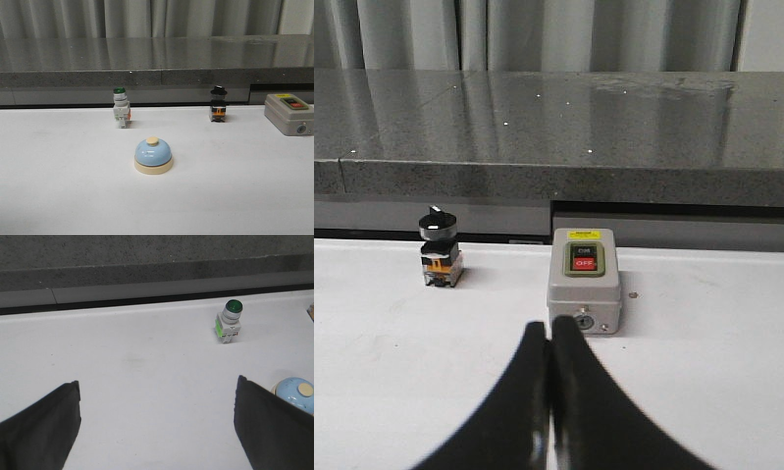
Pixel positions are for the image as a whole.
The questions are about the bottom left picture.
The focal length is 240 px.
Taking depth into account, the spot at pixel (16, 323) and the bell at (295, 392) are 457 mm apart.
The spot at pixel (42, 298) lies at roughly 428 mm from the camera.
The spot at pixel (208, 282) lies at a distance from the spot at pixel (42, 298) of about 303 mm.
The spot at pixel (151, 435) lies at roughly 325 mm from the camera.
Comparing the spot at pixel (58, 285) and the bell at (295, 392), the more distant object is the spot at pixel (58, 285).
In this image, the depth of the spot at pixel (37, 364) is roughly 379 mm.
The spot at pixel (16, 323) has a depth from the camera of 424 mm.
